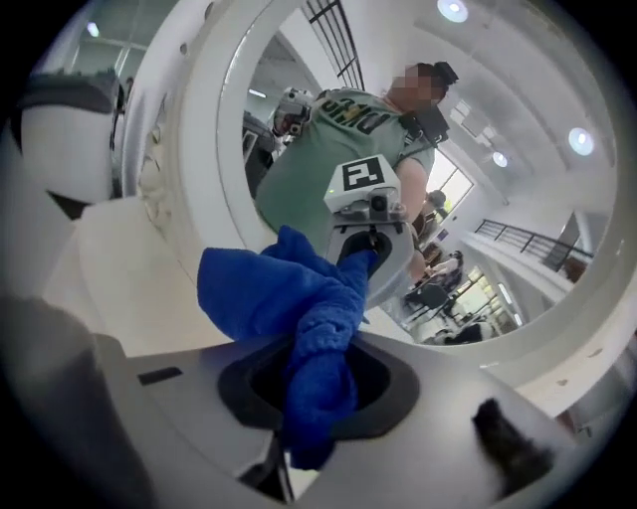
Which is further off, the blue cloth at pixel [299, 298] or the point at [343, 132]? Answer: The point at [343, 132].
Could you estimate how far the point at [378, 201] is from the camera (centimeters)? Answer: 15.0 cm.
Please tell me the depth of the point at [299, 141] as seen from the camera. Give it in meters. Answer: 0.445 m.
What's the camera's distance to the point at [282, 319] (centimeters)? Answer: 9.6 cm.
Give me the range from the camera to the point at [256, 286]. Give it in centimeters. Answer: 9.5 cm.
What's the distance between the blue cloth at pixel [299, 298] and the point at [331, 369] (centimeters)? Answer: 4.7 cm.
